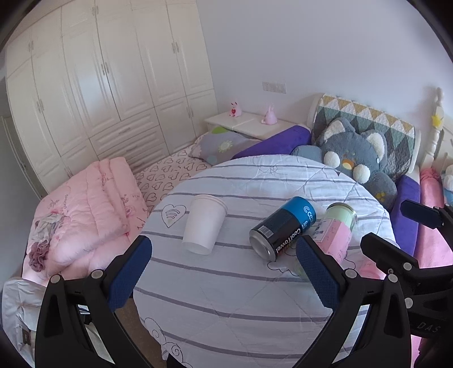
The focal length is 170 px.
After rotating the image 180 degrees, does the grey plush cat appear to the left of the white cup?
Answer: Yes.
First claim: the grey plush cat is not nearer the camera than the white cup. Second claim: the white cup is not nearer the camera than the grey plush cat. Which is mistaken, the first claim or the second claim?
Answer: The second claim.
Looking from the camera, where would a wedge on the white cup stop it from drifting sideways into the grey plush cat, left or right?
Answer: Right.
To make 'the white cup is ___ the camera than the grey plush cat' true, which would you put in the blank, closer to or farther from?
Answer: Closer to.
